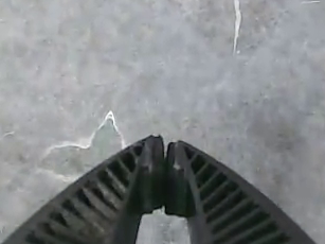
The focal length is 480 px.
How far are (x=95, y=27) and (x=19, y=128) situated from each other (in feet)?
0.170

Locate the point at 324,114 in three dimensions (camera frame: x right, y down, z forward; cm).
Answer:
(6.0, -0.3, 17.6)

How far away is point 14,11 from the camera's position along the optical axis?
0.699 feet

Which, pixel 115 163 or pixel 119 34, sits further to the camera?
pixel 119 34

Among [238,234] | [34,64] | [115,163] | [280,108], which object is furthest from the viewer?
[34,64]

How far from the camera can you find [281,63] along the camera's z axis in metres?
0.184

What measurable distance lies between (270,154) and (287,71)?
0.033 meters

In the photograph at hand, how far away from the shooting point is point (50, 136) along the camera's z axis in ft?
0.634

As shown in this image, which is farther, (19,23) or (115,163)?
(19,23)

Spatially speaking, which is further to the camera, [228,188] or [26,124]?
[26,124]

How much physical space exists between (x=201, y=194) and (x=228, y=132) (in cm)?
7.2

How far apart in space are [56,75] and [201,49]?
0.200 ft

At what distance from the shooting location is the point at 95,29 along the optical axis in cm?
20.3

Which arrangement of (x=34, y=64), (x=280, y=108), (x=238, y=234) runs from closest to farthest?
(x=238, y=234) < (x=280, y=108) < (x=34, y=64)

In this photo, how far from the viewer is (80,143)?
0.623ft

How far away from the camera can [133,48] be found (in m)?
0.197

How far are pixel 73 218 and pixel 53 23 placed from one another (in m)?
0.126

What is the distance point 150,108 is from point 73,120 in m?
0.031

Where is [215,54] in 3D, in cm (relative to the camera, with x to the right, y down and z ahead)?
(2.1, -2.7, 19.0)

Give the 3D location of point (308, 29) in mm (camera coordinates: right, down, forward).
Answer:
(58, -37, 186)

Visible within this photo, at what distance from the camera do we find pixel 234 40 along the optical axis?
190mm

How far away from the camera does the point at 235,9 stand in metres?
0.194

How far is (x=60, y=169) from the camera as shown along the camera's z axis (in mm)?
189
